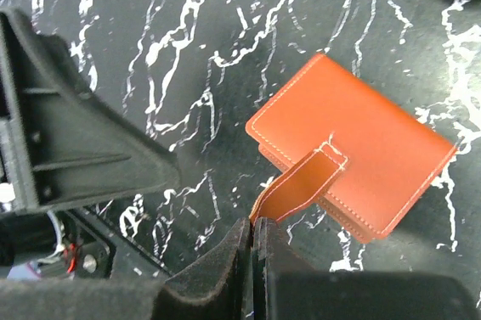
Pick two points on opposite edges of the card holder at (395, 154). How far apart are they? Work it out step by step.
Real span ≈ 10.2 cm
Edges: (281, 90), (415, 200)
Apparent span = sqrt((415 - 281)^2 + (200 - 90)^2) = 173 px
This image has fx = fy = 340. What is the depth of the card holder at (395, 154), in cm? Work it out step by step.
Distance from the camera = focal length * real span / apparent span = 340 * 10.2 / 173 = 20.0 cm
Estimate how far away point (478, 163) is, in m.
0.192
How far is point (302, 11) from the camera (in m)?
0.227
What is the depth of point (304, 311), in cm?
3.3
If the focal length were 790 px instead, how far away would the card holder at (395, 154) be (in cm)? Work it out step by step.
Distance from the camera = focal length * real span / apparent span = 790 * 10.2 / 173 = 46.6 cm
